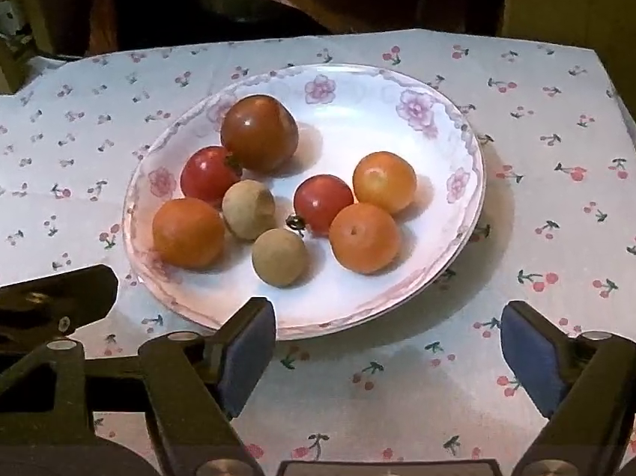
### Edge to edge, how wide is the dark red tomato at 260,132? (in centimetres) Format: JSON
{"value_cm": 3.6}

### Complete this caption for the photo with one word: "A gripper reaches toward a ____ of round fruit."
Plate

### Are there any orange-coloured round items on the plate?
Yes, there are orange-coloured round items on the plate.

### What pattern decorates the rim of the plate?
Pink flowers

